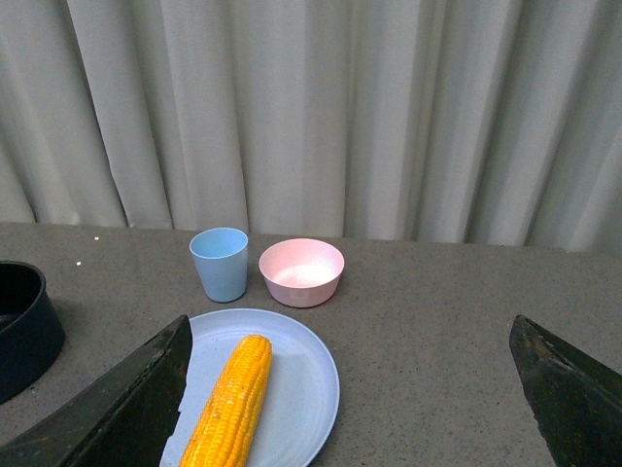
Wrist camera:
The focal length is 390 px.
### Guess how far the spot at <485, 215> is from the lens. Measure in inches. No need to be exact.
27

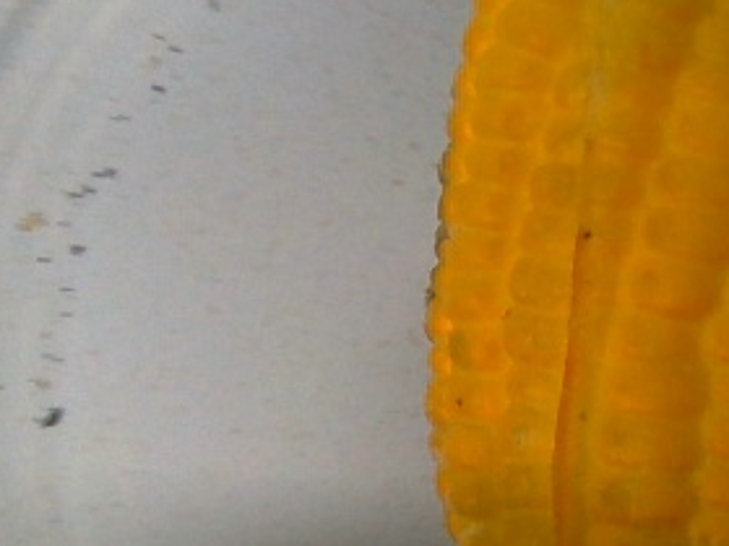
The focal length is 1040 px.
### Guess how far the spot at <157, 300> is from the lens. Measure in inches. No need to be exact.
6

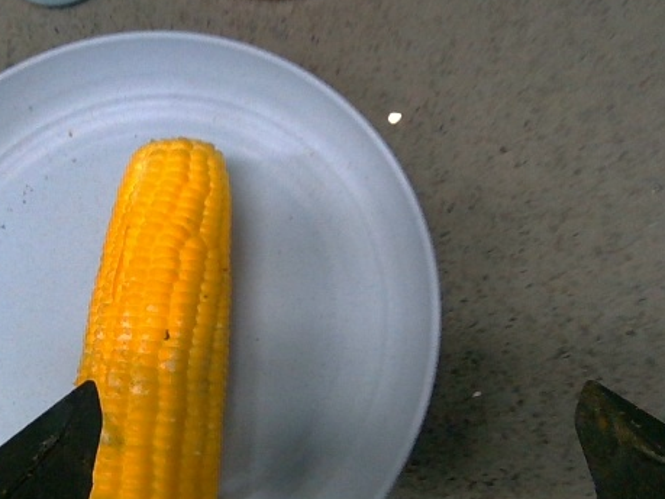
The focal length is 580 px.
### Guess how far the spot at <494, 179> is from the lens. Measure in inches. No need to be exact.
10

